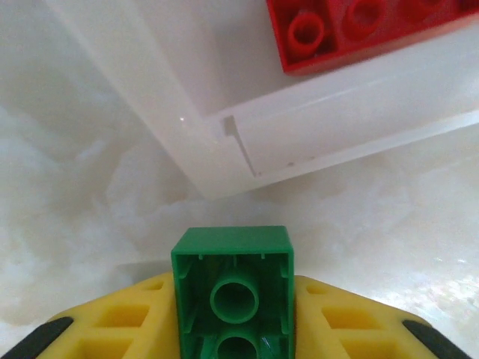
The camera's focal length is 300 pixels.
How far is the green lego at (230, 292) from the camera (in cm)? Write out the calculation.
Physical span ≈ 3.1 cm
Opposite edges: (176, 292), (293, 292)
Span in the image = 293 − 176 = 117 px
Depth = focal length × physical span ÷ span in the image = 300 × 3.1 ÷ 117 = 7.9 cm
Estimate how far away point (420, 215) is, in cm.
10.6
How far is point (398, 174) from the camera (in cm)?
10.5
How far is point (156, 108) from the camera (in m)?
0.052
